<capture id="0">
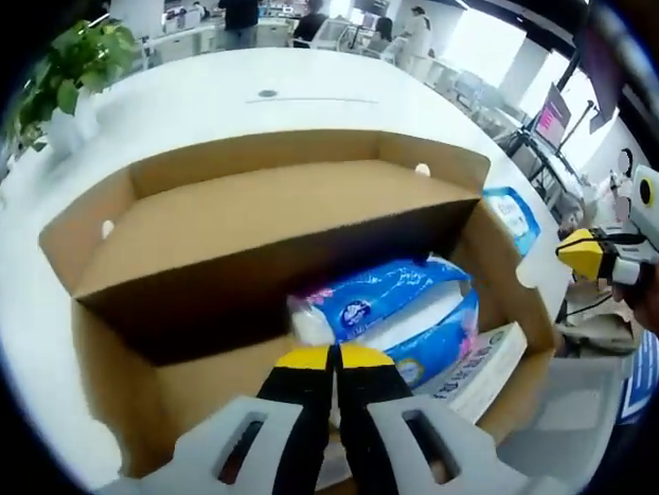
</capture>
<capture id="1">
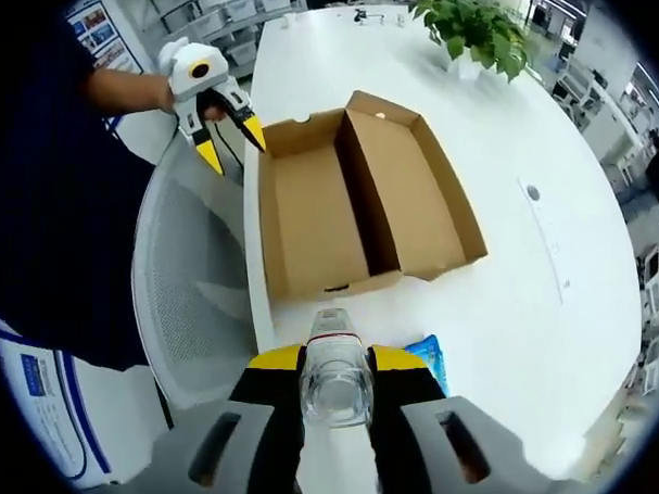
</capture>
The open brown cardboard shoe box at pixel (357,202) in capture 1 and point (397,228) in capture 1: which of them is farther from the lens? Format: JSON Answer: {"estimate": "open brown cardboard shoe box at pixel (357,202) in capture 1"}
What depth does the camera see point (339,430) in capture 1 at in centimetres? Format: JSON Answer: {"estimate_cm": 26.7}
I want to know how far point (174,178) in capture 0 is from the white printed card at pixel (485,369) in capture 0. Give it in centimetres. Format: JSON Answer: {"estimate_cm": 30.9}
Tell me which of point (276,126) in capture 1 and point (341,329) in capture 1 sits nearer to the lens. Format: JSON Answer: {"estimate": "point (341,329) in capture 1"}
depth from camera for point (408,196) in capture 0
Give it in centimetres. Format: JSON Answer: {"estimate_cm": 14.4}
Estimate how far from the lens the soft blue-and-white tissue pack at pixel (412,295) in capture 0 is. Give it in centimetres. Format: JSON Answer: {"estimate_cm": 12.9}
